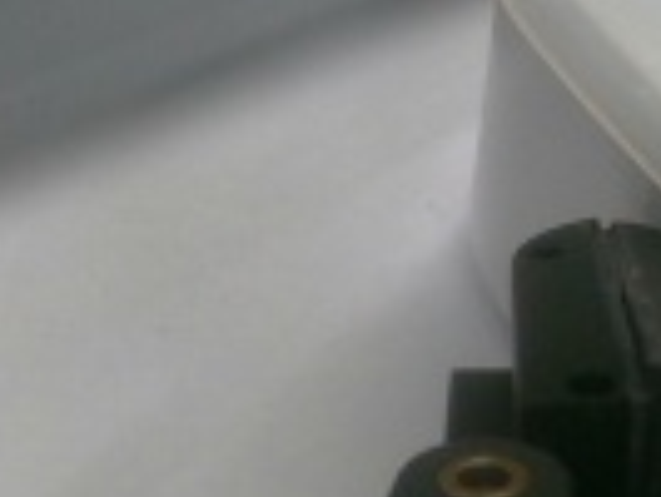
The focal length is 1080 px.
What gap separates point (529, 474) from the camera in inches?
2.98

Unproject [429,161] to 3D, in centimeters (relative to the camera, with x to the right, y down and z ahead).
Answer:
(1.6, -1.3, 16.7)

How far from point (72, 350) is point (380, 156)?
53 millimetres

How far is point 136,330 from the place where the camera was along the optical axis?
150mm

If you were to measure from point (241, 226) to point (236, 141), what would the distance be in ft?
0.052

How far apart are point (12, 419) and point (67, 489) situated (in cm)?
1.2

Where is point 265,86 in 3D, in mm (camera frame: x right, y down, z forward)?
(-9, -25, 176)

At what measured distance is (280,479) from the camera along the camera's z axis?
0.137 metres

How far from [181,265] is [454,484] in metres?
0.086

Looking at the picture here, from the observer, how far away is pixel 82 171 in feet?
0.542

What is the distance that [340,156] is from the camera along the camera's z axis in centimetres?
16.8

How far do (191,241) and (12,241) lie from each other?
0.024 meters

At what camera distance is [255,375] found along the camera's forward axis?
14.5 cm

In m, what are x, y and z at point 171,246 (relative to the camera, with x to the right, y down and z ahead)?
(-0.021, 0.000, 0.158)

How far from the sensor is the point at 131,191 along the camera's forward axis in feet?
0.536

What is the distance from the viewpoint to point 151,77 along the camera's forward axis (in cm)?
17.6

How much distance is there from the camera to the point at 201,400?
5.65 inches
